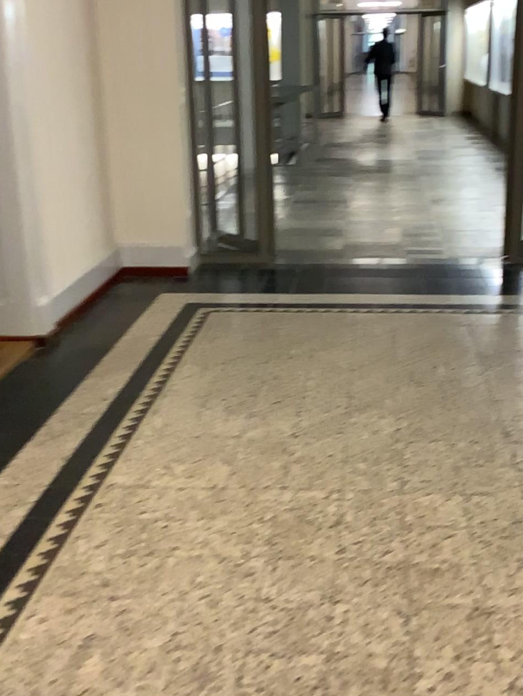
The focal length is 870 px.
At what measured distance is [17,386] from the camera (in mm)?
3951

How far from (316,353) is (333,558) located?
1.74 metres

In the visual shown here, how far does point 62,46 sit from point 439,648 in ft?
13.0

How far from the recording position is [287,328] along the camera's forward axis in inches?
181

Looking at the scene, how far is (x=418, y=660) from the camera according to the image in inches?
85.1

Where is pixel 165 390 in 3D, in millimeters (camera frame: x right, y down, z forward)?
(-420, 183, 3861)

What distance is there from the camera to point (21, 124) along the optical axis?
4.16m

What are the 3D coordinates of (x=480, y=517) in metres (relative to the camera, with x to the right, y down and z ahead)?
(0.69, 0.53, 2.76)

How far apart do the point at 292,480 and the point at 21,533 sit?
35.0 inches

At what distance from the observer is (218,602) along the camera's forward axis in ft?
7.92

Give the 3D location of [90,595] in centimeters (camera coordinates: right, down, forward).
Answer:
(-46, 67, 248)

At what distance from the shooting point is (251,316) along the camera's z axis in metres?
4.82

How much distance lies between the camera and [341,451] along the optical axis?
10.6ft

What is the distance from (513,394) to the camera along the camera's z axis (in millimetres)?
3685

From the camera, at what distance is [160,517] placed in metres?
2.85
